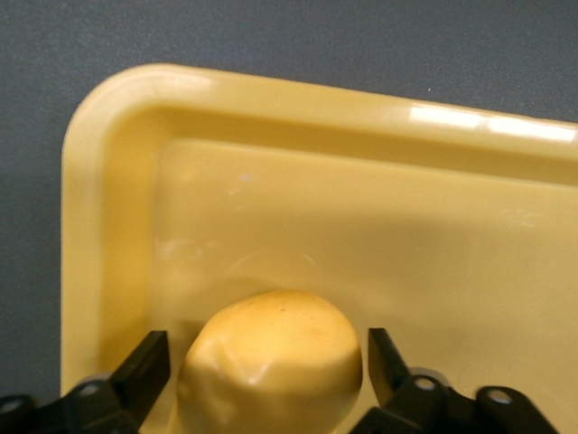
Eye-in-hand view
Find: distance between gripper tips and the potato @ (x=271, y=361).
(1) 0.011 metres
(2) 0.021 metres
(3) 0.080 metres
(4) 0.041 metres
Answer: (4)
